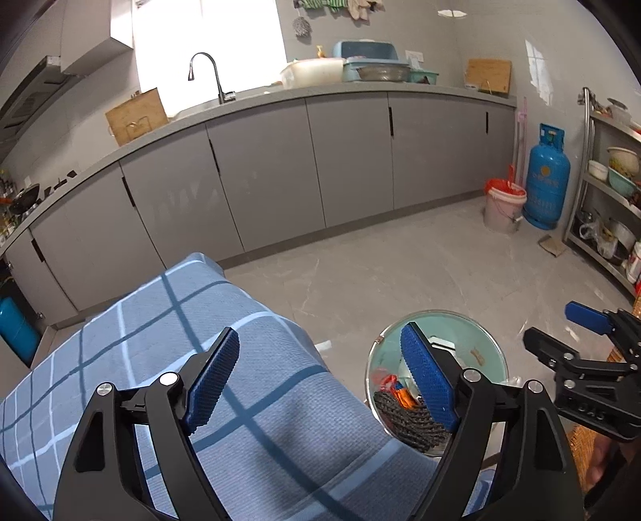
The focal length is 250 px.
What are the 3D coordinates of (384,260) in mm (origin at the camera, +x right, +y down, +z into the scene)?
(306, -13, 1105)

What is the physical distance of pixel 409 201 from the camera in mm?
1313

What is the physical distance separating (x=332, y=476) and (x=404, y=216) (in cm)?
140.2

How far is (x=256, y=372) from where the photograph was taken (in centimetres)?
22.2

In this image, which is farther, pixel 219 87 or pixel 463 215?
pixel 463 215

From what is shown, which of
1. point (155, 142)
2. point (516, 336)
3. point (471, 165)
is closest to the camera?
point (516, 336)

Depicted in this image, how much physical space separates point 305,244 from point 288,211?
22.0 centimetres

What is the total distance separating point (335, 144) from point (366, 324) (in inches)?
30.24

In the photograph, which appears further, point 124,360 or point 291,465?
point 124,360

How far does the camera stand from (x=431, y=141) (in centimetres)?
112.7

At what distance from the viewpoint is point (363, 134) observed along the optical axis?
1.023 metres

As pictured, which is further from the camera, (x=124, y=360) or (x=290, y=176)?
(x=290, y=176)

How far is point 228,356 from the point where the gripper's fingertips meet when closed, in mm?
52

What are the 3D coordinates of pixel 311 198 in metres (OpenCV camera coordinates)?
(-0.029, -0.304, 1.131)

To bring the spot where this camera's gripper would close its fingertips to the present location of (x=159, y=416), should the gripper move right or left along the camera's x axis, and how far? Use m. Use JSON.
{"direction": "left", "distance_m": 0.044}

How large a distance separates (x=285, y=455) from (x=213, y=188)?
1.025 metres

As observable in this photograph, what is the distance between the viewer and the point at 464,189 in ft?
4.535

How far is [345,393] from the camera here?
20.5 centimetres

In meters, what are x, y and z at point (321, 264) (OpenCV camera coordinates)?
(0.017, 0.005, 1.148)

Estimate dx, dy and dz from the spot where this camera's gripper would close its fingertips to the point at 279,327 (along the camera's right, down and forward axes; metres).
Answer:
(-0.043, 0.038, 0.142)

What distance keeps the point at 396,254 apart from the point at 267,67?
1343mm

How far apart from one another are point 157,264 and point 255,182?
2.104 feet

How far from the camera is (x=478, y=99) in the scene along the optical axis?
1035 millimetres

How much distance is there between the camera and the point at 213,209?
3.310ft

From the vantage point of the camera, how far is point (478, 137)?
3.897 feet

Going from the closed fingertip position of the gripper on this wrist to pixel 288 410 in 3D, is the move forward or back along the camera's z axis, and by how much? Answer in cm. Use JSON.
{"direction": "forward", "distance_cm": 5.5}

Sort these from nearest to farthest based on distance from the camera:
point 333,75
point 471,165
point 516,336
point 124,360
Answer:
point 124,360, point 516,336, point 333,75, point 471,165
